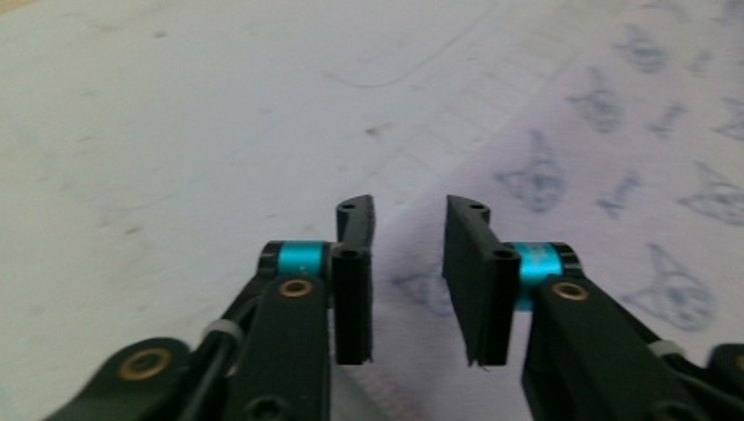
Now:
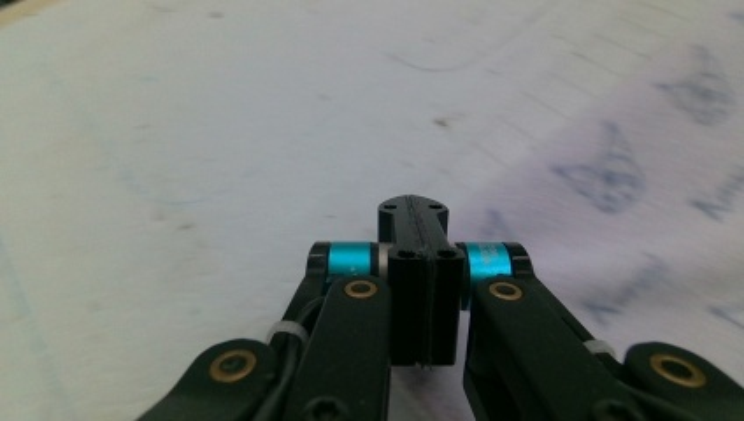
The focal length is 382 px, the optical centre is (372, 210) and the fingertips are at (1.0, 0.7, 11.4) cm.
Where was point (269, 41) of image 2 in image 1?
[212, 59]
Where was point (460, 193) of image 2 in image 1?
[389, 193]
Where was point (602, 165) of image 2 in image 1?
[533, 170]
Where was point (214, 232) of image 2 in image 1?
[161, 235]
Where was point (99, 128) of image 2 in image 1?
[39, 141]
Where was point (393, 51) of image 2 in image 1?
[329, 70]
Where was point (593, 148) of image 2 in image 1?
[525, 154]
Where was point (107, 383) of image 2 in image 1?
[52, 380]
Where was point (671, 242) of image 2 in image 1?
[582, 236]
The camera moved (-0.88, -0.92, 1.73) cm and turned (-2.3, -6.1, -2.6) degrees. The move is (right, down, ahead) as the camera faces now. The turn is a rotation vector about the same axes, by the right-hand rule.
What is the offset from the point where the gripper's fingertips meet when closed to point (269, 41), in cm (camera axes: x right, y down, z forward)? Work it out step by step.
In image 1: (212, 59)
Lens distortion: small
With the camera's turn undone = (212, 59) rotated by (2.3, 6.1, 2.6) degrees = (263, 41)
Shift in x = 263 - 269 = -6 px, too small to triangulate
Estimated depth ≈ 20.7 cm
Right of the camera = (x - centre x) · depth / focal length = (269 - 372) · 20.7 / 382 = -5.6 cm
Down from the camera = (y - centre y) · depth / focal length = (41 - 210) · 20.7 / 382 = -9.2 cm
Offset = (right, down, depth) - fingertips = (-5.6, -9.2, 20.7) - (1.0, 0.7, 11.4) = (-6.6, -9.9, 9.3) cm
If I closed now, would that point be between the fingertips? no
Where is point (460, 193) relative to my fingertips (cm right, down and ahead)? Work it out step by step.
In image 1: (389, 193)
Lens distortion: small
With the camera's turn undone = (389, 193) rotated by (2.3, 6.1, 2.6) degrees = (431, 179)
Shift in x = 431 - 460 = -29 px
Pixels from centre = 431 - 372 = 59 px
Depth = (focal length · move right - pixels from centre · move ahead) / shift = (382 · (-0.88) - 59 · 1.73) / (-29) = (-336.16 - 102.07) / (-29) = -438.23 / (-29) = 15.1 cm
Right of the camera = (x - centre x) · depth / focal length = (460 - 372) · 15.1 / 382 = 3.5 cm
Down from the camera = (y - centre y) · depth / focal length = (193 - 210) · 15.1 / 382 = -0.7 cm
Offset = (right, down, depth) - fingertips = (3.5, -0.7, 15.1) - (1.0, 0.7, 11.4) = (2.5, -1.4, 3.7) cm
If I closed now, would that point be between the fingertips? no
